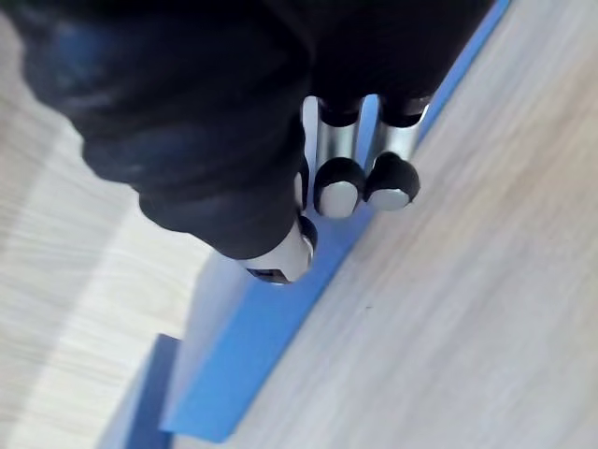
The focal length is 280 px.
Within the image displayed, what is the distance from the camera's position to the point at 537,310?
0.082 m

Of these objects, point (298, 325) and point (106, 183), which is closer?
point (298, 325)

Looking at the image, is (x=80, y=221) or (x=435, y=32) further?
(x=80, y=221)

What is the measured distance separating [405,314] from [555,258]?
5.7 centimetres

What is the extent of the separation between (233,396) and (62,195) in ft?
0.945

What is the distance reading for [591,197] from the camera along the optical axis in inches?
3.25

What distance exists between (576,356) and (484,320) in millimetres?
25

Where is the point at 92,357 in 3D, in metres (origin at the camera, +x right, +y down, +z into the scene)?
(-0.244, 0.151, 0.345)

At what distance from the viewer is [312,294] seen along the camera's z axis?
18.4 centimetres

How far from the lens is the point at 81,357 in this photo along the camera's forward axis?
34.2cm

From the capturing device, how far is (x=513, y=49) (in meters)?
0.140

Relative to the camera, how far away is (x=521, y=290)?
0.088 m

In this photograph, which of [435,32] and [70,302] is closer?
[435,32]

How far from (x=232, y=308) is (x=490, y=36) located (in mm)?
222

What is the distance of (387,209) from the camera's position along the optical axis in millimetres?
116

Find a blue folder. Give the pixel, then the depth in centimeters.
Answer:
(253, 366), 18.7 centimeters

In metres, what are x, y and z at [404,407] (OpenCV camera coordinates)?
(0.043, 0.065, 0.106)

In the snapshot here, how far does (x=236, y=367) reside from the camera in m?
0.184
